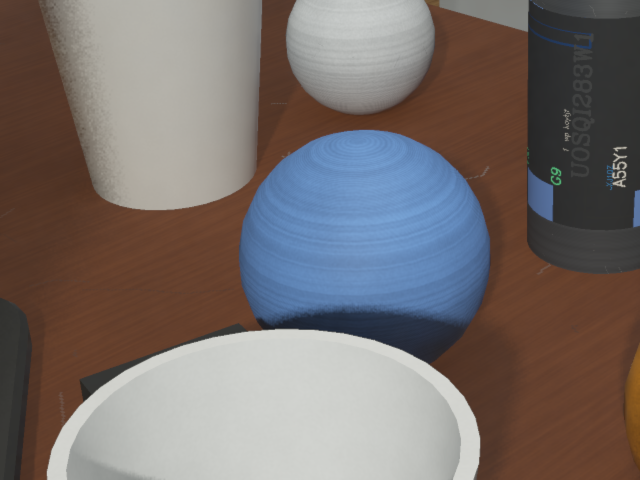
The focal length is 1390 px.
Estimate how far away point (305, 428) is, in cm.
25.6
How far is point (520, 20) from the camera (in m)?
2.813
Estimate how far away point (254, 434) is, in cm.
25.6
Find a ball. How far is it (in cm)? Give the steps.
Pixel: (367, 244)
Endpoints: (246, 214), (489, 265)
Size in pixels = √((489 − 246)² + (265 − 214)²) = 248 px
Real size ≈ 6.4 cm
Depth = focal length × real size / size in pixels = 1390 × 6.4 / 248 = 35.9 cm
